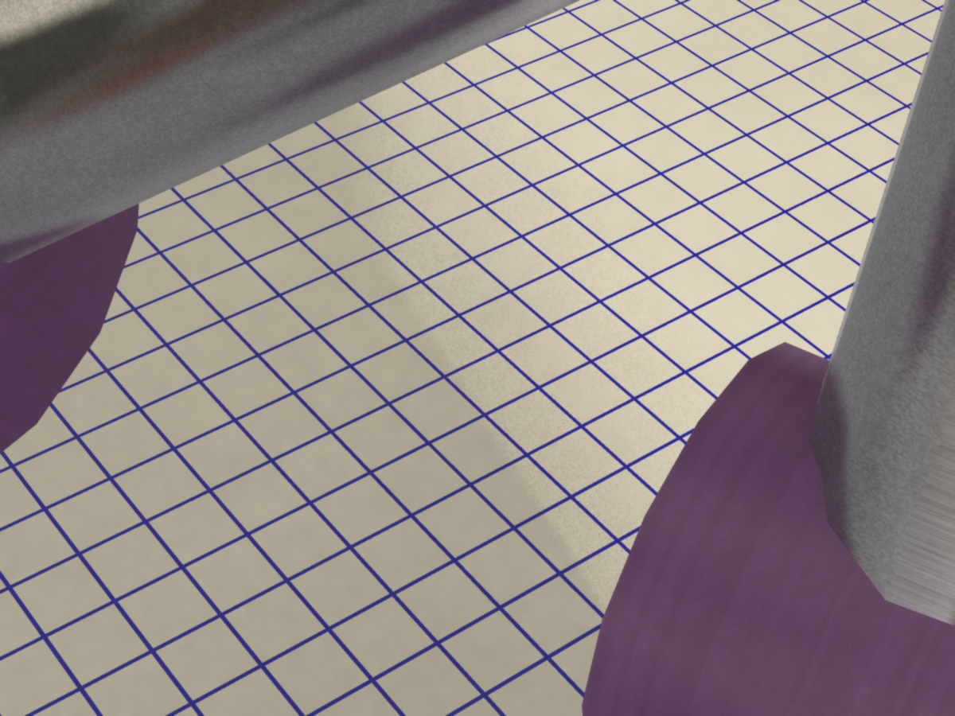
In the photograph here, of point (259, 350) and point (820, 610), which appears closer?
point (820, 610)

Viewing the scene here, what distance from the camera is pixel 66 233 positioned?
0.926 ft

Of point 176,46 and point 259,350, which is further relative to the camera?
point 259,350

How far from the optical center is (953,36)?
26.9 centimetres

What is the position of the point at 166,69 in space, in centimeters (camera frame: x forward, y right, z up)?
(25.0, -4.4, 4.1)

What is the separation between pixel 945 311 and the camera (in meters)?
0.27

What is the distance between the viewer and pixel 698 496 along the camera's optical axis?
30.2 centimetres

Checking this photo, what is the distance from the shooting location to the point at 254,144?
10.75 inches

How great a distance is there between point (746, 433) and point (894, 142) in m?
0.49

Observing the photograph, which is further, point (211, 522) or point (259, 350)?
point (259, 350)

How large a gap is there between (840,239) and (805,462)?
43.2 cm

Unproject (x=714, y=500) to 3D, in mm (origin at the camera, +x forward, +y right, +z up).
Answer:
(301, 40, -24)

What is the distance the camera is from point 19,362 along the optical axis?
11.75 inches

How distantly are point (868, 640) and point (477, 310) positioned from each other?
0.40 m

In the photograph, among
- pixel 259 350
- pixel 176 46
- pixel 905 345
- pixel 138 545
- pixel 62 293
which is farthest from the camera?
pixel 259 350

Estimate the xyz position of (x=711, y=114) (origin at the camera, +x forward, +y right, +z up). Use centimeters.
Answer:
(78.2, 10.4, 10.8)

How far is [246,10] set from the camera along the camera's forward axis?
245 millimetres

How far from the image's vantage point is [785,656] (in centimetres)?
29.2

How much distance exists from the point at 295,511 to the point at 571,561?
3.75 inches

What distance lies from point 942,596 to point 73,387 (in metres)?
0.42

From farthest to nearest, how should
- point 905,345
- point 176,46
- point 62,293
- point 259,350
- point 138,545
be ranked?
1. point 259,350
2. point 138,545
3. point 62,293
4. point 905,345
5. point 176,46

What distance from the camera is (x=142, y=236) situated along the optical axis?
2.328ft
